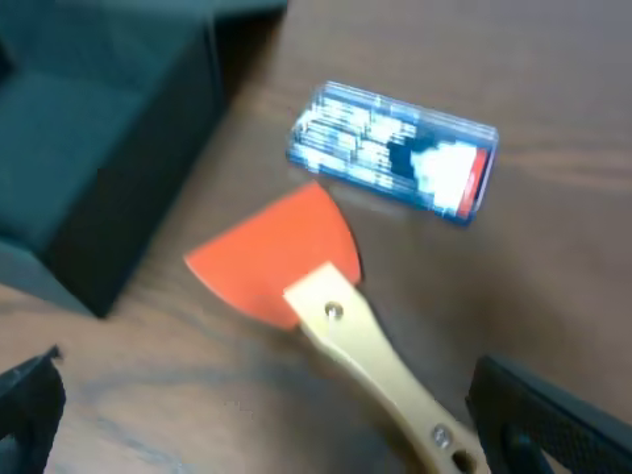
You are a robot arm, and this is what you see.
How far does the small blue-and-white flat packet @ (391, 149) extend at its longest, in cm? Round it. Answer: 14
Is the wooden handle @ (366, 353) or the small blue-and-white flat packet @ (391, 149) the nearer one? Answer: wooden handle
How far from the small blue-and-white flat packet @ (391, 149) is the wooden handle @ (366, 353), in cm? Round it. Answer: 15
